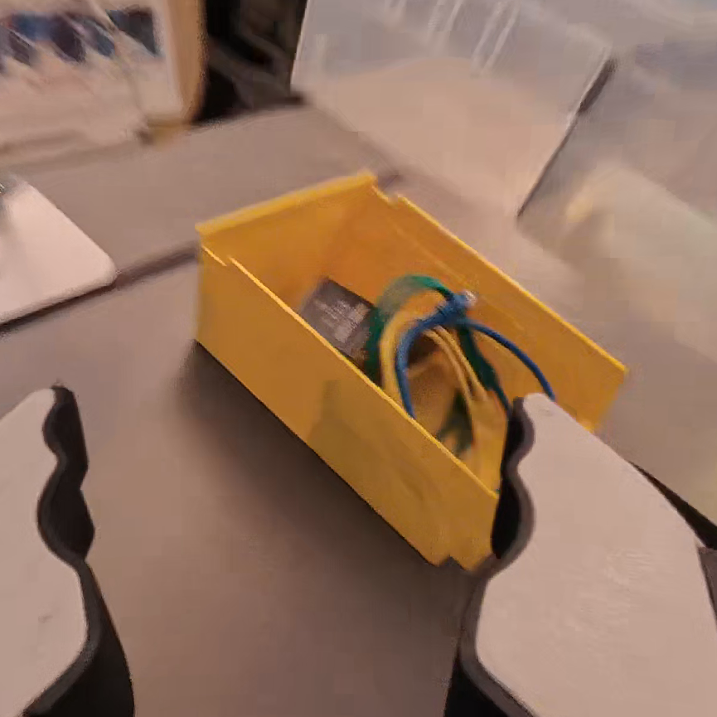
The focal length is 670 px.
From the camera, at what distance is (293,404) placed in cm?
49.0

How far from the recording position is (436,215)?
33.35 inches

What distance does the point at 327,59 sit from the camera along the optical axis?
1.607 feet

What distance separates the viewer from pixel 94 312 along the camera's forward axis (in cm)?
52.1

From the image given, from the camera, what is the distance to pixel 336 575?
0.43 m

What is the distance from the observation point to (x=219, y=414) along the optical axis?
1.629 ft

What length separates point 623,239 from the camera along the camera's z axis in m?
0.46

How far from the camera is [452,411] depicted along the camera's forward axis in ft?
1.93
